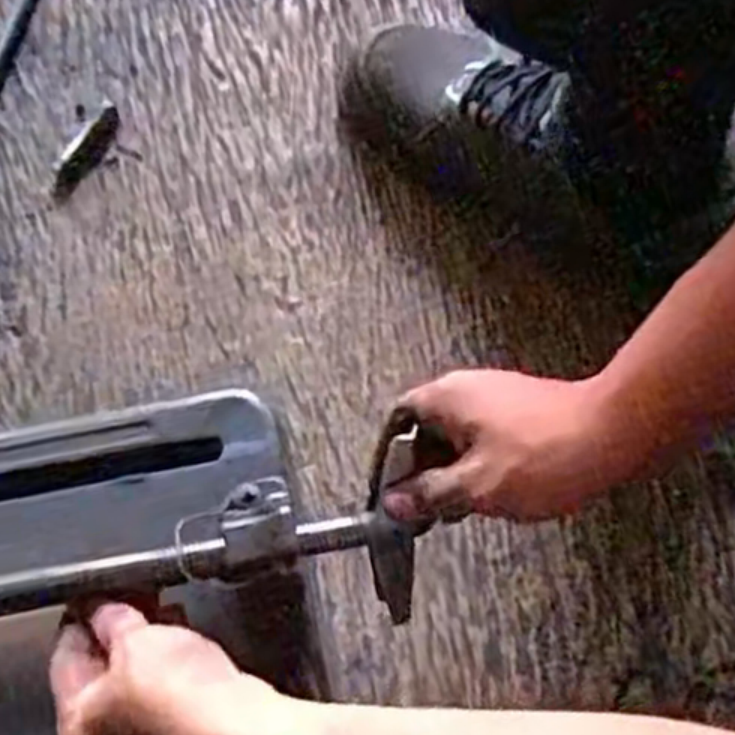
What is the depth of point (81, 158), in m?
0.660
